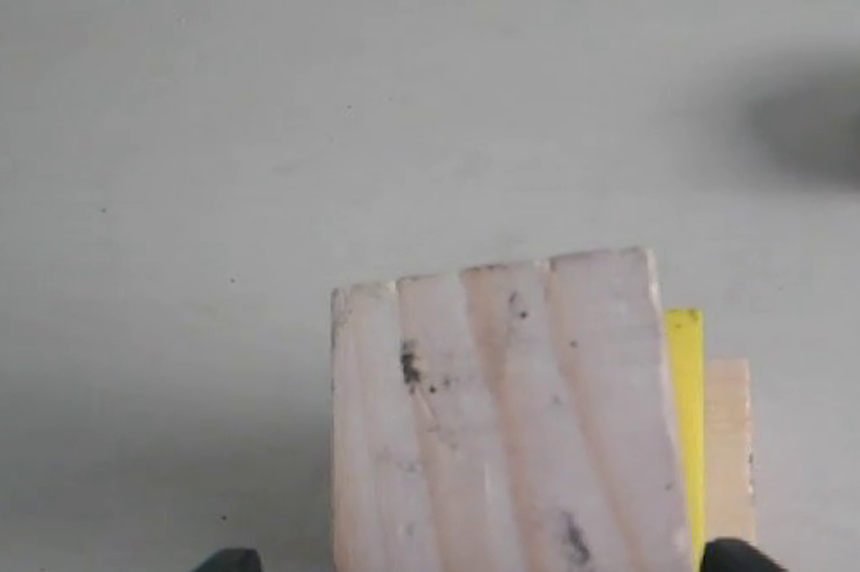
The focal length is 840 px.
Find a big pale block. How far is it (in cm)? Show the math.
Location: (510, 457)
Endpoints: (334, 459), (675, 425)
Size in the image = √((675 − 334)² + (459 − 425)²) = 343 px
True size ≈ 4.9 cm
Distance = focal length × true size / size in the image = 840 × 4.9 / 343 = 12.0 cm
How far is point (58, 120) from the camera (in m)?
0.404
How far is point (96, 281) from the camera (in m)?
0.378
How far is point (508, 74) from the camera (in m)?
0.347
